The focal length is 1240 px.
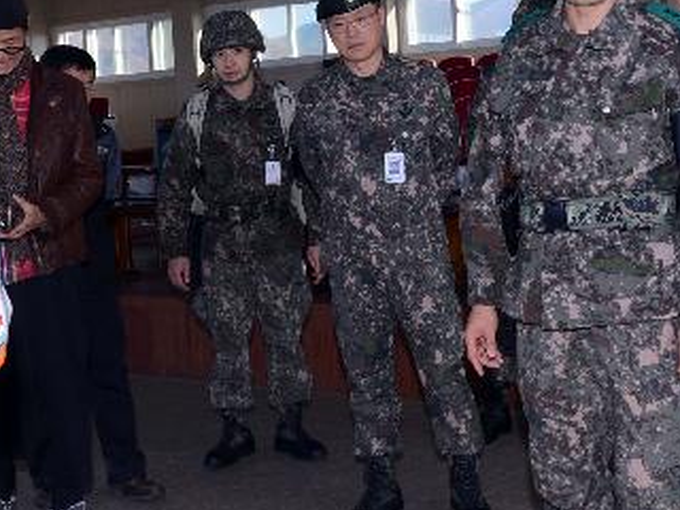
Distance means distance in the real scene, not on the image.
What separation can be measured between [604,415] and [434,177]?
1396 millimetres

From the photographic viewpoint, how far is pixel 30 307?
322 cm

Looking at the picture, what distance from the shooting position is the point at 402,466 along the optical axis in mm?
4374

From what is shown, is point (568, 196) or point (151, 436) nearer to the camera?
point (568, 196)

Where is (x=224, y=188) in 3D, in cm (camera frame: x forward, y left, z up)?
(440, 40, 24)

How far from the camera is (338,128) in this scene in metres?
3.71

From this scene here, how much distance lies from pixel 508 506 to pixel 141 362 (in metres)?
3.14

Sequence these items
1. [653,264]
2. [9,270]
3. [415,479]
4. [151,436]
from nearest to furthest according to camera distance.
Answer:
[653,264] < [9,270] < [415,479] < [151,436]

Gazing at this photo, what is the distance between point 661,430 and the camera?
2.30 metres

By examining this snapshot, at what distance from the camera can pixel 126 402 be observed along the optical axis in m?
4.16

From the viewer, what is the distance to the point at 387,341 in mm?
3776

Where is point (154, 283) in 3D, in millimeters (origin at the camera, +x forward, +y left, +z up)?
(7103, 1039, -153)

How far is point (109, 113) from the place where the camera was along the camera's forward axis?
55.8 ft

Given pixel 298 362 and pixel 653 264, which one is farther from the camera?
pixel 298 362

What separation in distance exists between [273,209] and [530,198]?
2.11 m

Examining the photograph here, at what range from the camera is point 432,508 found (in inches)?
152

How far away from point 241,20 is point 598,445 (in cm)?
243

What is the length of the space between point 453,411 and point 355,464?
37.0 inches

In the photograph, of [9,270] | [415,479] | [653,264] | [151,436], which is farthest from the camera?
[151,436]

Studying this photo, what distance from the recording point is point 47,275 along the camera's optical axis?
3231 mm

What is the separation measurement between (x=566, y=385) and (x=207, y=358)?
4.08 meters

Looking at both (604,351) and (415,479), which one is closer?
(604,351)

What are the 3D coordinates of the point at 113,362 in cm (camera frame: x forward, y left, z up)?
(407, 72, -34)
